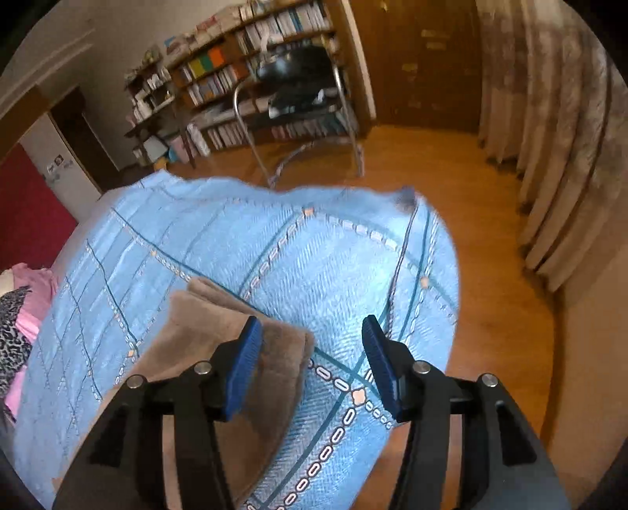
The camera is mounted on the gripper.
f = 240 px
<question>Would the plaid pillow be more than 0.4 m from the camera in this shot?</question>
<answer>I can't answer that: there isn't a plaid pillow in the photo.</answer>
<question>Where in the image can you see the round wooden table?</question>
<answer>There isn't a round wooden table in this view.</answer>
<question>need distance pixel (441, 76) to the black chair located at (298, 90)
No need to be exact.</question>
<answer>Looks like 1.02 m.</answer>
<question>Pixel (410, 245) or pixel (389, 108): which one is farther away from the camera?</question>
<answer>Pixel (389, 108) is further.</answer>
